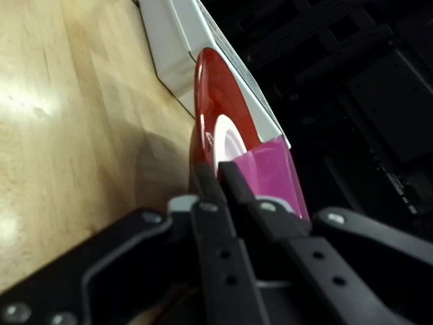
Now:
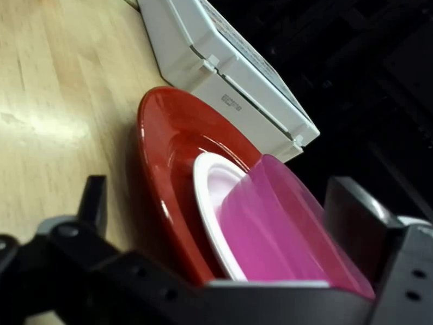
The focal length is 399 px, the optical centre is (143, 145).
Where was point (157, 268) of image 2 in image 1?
on the gripper
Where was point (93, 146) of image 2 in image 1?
[106, 145]
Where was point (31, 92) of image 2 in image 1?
[56, 87]
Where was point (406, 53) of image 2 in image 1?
[369, 79]
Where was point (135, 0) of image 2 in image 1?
out of view
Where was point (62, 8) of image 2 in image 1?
out of view
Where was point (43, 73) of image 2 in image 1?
[64, 68]
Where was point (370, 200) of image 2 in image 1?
moved
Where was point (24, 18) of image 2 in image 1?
[47, 9]
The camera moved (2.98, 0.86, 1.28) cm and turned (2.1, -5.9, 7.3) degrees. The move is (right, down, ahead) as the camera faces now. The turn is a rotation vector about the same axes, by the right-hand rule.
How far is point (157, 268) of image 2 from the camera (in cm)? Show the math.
In image 1: it moves with the camera, so can't triangulate
Depth ~ 9.0 cm
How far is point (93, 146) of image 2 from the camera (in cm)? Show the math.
In image 1: (106, 145)
Lens distortion: small
With the camera's turn undone = (106, 145) rotated by (-2.1, 5.9, -7.3) degrees = (148, 162)
Parallax in x = 148 - 93 = 55 px
Pixels from centre = 148 - 143 = 5 px
Depth = (focal length * move right - pixels from centre * move ahead) / parallax = (399 * 2.98 - 5 * 1.28) / 55 = (1189.02 - 6.4) / 55 = 1182.62 / 55 = 21.5 cm
